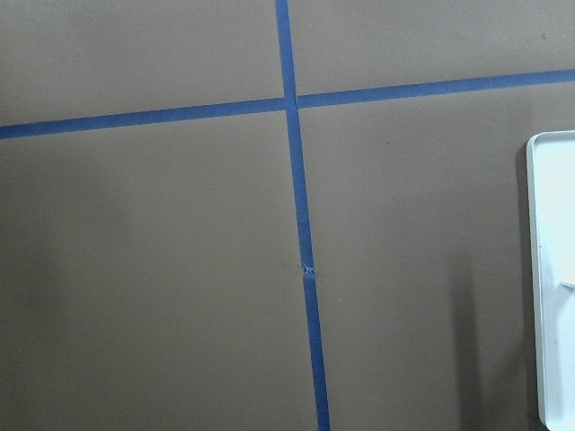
Input: For this image, determine the depth of point (485,131). (in mm) No need to be exact.
Output: 333
Input: How much distance separates the camera from point (147,261), in mm? No need to be exact.
Output: 336
Input: So how far away from us is point (489,367) in this picture, in mm? No need to be exact.
Output: 341
